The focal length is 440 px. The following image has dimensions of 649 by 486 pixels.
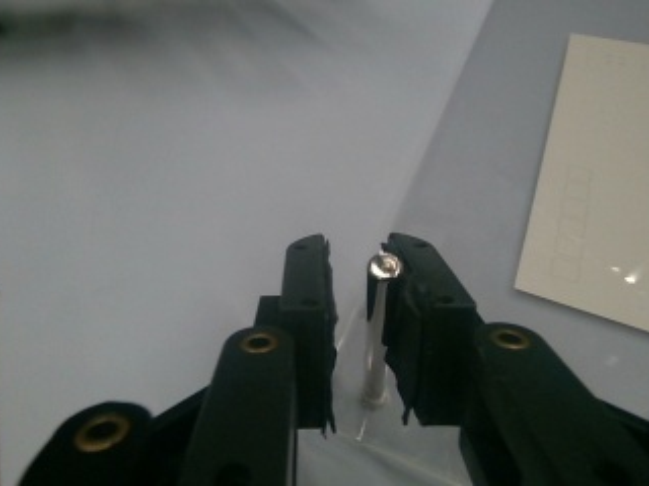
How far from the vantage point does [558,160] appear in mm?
195

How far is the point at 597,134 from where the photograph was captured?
206 mm

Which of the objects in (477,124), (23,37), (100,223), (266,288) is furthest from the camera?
(23,37)

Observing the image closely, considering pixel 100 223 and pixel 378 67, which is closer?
pixel 100 223

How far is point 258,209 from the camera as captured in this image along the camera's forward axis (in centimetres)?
18.2

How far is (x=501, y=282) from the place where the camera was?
157mm

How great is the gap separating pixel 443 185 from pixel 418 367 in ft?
0.407

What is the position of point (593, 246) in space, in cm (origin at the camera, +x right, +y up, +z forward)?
(10.0, -0.1, 16.5)

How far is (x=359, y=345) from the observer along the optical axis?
13.7 cm

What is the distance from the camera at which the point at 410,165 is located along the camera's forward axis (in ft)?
0.644

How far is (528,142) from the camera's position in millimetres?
204

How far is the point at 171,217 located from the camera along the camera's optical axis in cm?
18.1

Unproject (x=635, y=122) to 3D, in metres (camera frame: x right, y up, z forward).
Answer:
(0.148, 0.058, 0.211)

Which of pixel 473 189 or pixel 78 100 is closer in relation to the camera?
pixel 473 189

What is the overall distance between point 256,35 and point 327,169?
5.28 inches

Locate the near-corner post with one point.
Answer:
(380, 325)

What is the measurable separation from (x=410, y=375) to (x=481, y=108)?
0.179 m

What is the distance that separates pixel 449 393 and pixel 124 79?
0.817ft
